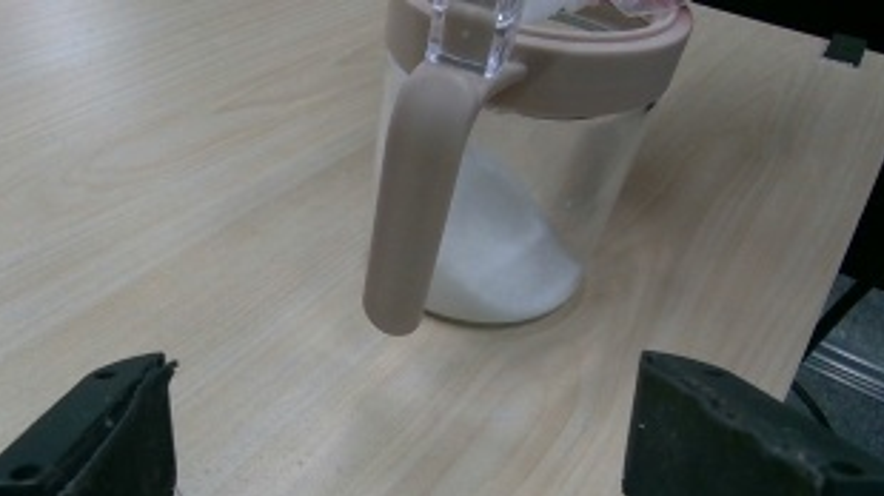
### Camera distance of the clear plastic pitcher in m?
0.154

